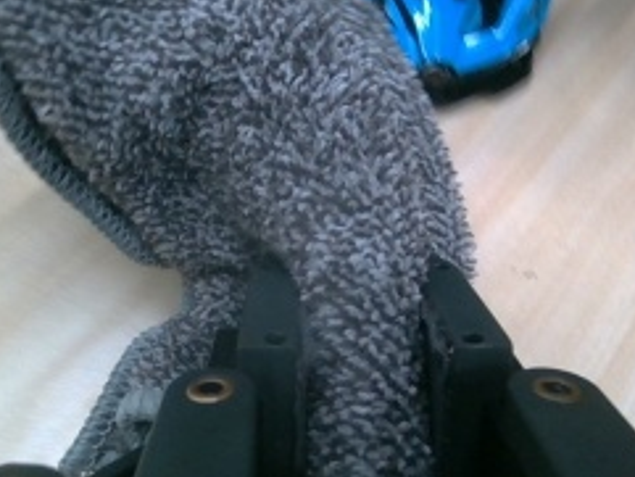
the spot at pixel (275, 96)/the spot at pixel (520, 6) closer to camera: spot at pixel (275, 96)
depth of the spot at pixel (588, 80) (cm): 18.8
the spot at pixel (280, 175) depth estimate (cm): 8.1
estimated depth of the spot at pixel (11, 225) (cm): 14.3
